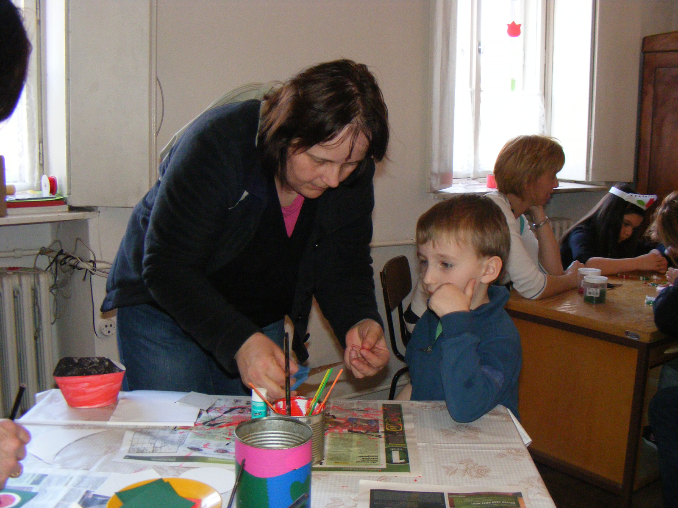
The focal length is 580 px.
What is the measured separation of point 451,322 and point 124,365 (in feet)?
2.32

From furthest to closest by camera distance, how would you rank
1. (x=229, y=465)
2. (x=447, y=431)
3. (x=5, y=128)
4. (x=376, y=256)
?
1. (x=376, y=256)
2. (x=5, y=128)
3. (x=447, y=431)
4. (x=229, y=465)

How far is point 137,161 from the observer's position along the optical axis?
1933mm

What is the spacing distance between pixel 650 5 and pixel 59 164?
11.9ft

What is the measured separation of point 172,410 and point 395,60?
209cm

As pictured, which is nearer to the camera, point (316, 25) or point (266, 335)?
point (266, 335)

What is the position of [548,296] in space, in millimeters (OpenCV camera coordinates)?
(815, 166, 2248)

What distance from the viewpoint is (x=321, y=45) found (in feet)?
8.12

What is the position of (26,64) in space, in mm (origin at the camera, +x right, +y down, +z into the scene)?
(-418, -255, 773)

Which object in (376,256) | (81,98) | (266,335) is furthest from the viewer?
(376,256)

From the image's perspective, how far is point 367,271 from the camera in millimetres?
1412

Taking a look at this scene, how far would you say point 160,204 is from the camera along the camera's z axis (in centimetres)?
107

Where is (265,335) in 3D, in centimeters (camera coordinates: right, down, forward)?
(-13, 15, 103)

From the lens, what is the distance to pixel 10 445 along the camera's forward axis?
79 centimetres

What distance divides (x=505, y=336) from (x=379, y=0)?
1.91 meters

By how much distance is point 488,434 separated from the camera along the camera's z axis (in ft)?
3.44

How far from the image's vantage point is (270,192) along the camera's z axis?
1.19 metres

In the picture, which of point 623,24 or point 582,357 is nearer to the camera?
point 582,357

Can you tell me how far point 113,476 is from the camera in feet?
2.79

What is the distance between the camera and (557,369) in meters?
2.16

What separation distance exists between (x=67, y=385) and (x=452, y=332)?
0.74 metres

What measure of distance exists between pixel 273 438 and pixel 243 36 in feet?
6.23

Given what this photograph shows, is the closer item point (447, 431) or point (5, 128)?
point (447, 431)
